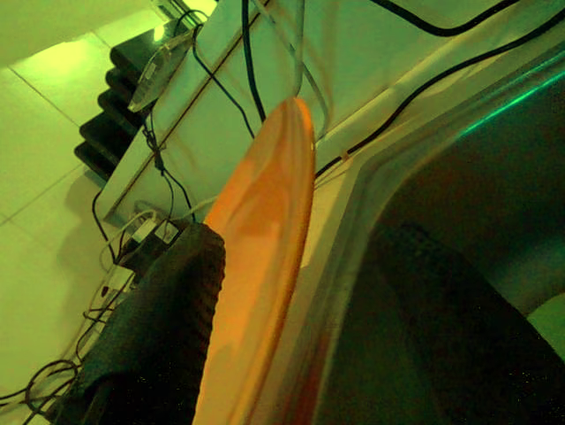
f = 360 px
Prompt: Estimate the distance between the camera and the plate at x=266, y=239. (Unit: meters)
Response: 0.19 meters

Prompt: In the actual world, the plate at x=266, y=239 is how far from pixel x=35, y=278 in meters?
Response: 0.70 meters

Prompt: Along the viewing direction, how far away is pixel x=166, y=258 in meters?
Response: 0.08 meters

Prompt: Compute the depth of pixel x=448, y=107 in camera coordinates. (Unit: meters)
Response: 0.33 meters

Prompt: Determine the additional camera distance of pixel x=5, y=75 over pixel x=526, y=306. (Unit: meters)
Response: 0.50 meters

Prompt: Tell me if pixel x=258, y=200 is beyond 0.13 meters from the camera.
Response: yes

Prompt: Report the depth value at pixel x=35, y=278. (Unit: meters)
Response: 0.69 meters

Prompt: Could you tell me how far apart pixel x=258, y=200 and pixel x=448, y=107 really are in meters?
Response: 0.22 meters

